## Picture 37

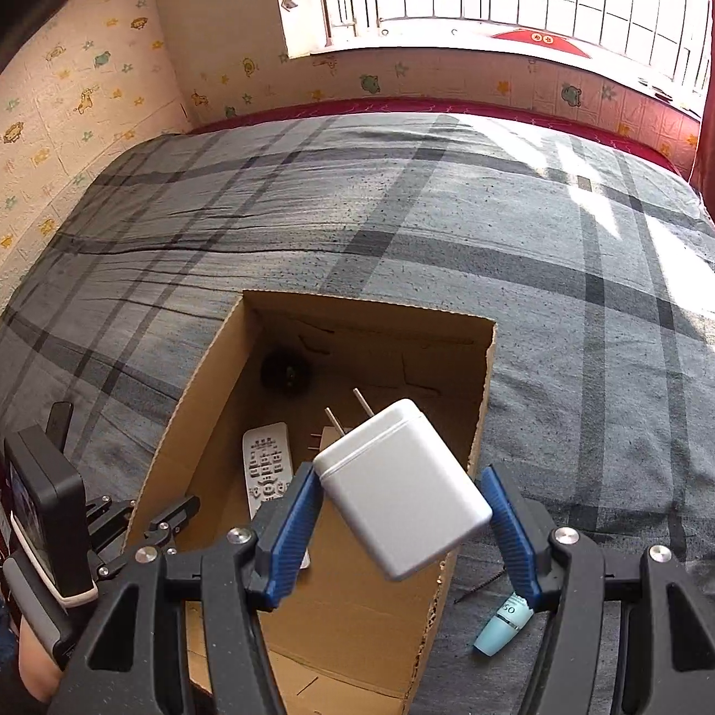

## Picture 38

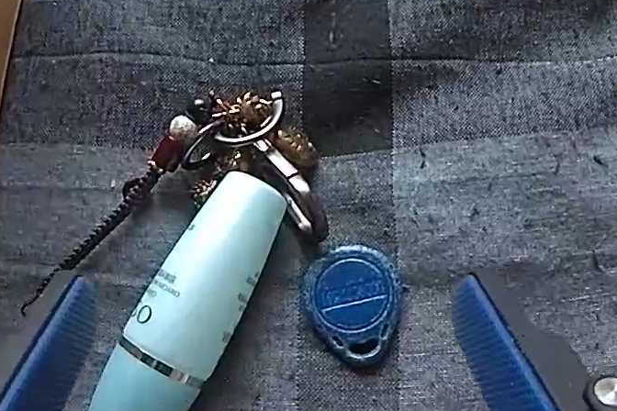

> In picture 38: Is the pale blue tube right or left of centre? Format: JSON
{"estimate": "left"}
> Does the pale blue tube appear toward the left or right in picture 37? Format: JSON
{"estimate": "right"}
